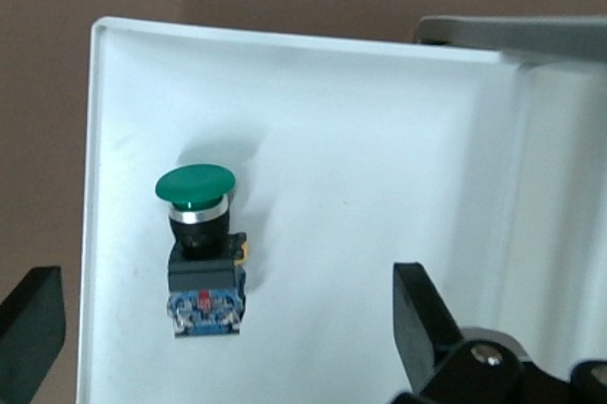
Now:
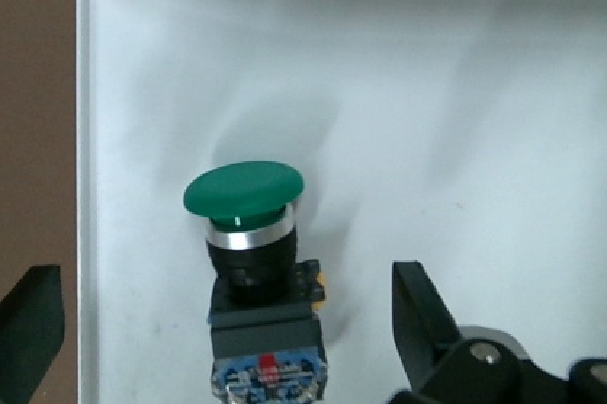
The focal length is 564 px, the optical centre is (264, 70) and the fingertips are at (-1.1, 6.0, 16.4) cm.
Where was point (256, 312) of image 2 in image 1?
[197, 263]
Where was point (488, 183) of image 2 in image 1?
[367, 189]
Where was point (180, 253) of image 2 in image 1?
[153, 221]
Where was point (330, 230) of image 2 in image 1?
[256, 213]
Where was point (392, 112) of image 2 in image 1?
[303, 138]
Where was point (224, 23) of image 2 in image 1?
[192, 70]
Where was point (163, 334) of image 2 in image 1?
[139, 275]
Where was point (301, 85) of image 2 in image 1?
[242, 115]
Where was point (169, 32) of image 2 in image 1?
[155, 73]
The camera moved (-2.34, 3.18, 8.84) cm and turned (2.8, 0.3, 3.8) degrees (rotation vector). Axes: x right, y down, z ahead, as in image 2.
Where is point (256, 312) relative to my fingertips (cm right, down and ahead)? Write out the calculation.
Match in image 1: (197, 263)
Lens distortion: small
With the camera's turn undone = (197, 263) rotated by (-2.8, -0.3, -3.8) degrees = (207, 299)
Shift in x = 207 - 256 = -49 px
Pixels from centre = 207 - 264 = -57 px
Depth = (focal length * move right - pixels from centre * move ahead) / shift = (564 * (-2.34) - (-57) * 8.84) / (-49) = (-1319.76 - (-503.88)) / (-49) = -815.88 / (-49) = 16.7 cm
Right of the camera = (x - centre x) * depth / focal length = (256 - 264) * 16.7 / 564 = -0.2 cm
Down from the camera = (y - centre y) * depth / focal length = (312 - 70) * 16.7 / 564 = 7.2 cm
From the fingertips = (right, down, depth) - fingertips = (-0.2, 7.2, 16.7) - (-1.1, 6.0, 16.4) = (0.9, 1.2, 0.3) cm
Would the fingertips close on that exact spot? maybe
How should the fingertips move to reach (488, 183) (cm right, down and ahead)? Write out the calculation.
Match in image 1: (367, 189)
Lens distortion: small
With the camera's turn undone = (367, 189) rotated by (-2.8, -0.3, -3.8) degrees = (374, 211)
Shift in x = 374 - 488 = -114 px
Pixels from centre = 374 - 264 = 110 px
Depth = (focal length * move right - pixels from centre * move ahead) / shift = (564 * (-2.34) - 110 * 8.84) / (-114) = (-1319.76 - 972.4) / (-114) = -2292.16 / (-114) = 20.1 cm
Right of the camera = (x - centre x) * depth / focal length = (488 - 264) * 20.1 / 564 = 8.0 cm
Down from the camera = (y - centre y) * depth / focal length = (183 - 70) * 20.1 / 564 = 4.0 cm
From the fingertips = (right, down, depth) - fingertips = (8.0, 4.0, 20.1) - (-1.1, 6.0, 16.4) = (9.1, -2.0, 3.7) cm
Would the fingertips close on that exact spot? no
